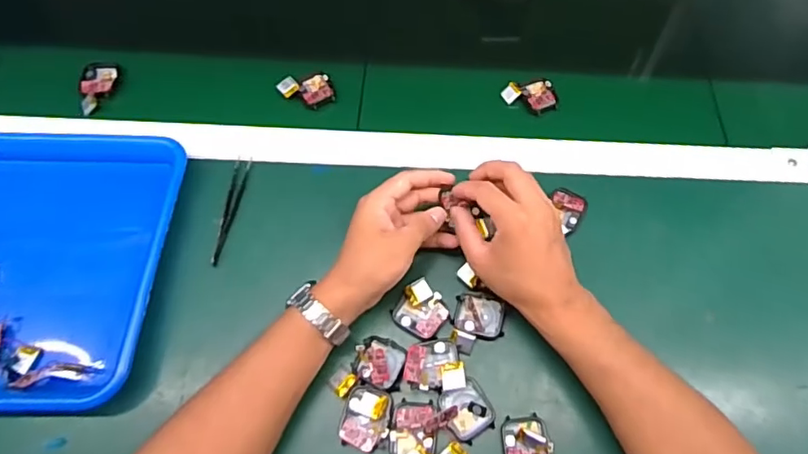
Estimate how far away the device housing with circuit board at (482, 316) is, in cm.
48.3
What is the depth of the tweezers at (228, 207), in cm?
53.1
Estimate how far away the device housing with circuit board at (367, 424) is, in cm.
44.4
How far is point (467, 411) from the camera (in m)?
0.449
